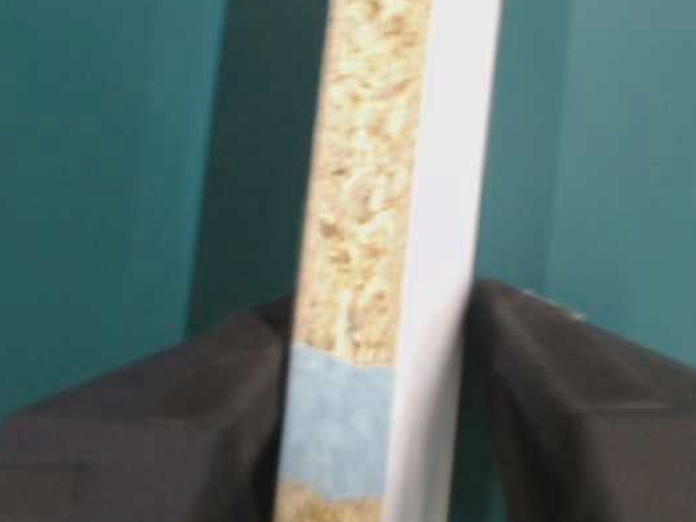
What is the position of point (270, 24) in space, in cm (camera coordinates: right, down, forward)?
(-1.7, -5.3, 18.8)

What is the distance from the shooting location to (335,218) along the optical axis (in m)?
0.113

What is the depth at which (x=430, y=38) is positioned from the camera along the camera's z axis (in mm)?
119

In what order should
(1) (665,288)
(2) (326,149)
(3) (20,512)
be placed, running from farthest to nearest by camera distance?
(1) (665,288)
(2) (326,149)
(3) (20,512)

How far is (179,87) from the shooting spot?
0.636 feet

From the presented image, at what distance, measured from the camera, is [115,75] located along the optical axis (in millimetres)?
199

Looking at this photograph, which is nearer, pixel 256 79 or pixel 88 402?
pixel 88 402

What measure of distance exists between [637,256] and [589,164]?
0.020 metres

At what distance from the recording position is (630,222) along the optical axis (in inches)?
6.36

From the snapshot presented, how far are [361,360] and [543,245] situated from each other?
0.070 metres

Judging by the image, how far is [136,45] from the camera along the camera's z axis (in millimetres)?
198

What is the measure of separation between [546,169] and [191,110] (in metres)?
0.081

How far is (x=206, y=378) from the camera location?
95 millimetres

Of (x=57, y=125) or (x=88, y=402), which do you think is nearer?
(x=88, y=402)

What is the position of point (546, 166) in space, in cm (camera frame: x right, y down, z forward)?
(4.0, -1.9, 16.7)

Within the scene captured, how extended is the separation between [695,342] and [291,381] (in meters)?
0.087

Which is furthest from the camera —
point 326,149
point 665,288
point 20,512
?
point 665,288

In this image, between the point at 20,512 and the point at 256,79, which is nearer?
the point at 20,512

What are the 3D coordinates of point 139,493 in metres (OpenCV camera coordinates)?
(-0.017, 0.019, 0.070)

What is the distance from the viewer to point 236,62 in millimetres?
190

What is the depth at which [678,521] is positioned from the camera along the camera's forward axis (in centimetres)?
6.3

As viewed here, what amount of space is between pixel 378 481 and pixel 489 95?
90mm
